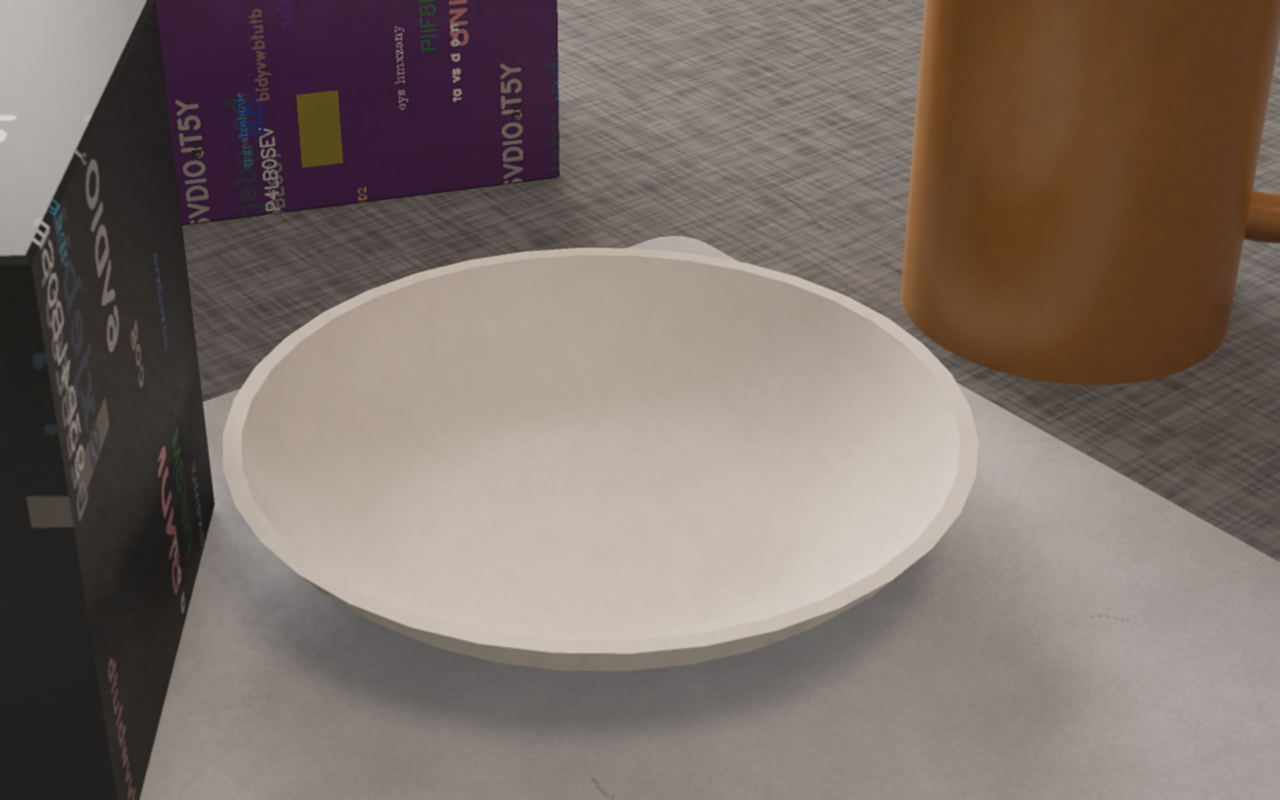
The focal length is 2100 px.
closer to camera: the spot at (305, 434) or the spot at (439, 243)? the spot at (305, 434)
Next, the distance between the bowl seen at (600, 456) and the spot at (233, 792). No need to be exact. Spell it out. ten centimetres
Depth check: which is nearer the camera, the spot at (159, 461) or the bowl seen at (600, 456)? the spot at (159, 461)
Estimate the true distance between the spot at (315, 453) and the spot at (136, 3). No need to be exact. Spell it out. eight centimetres
How long would a straight line from the spot at (159, 461) to the spot at (439, 243) be? No need to be exact. Spell it out. fifteen centimetres
quick q: the spot at (136, 3) farther from cam than the spot at (389, 460)? no
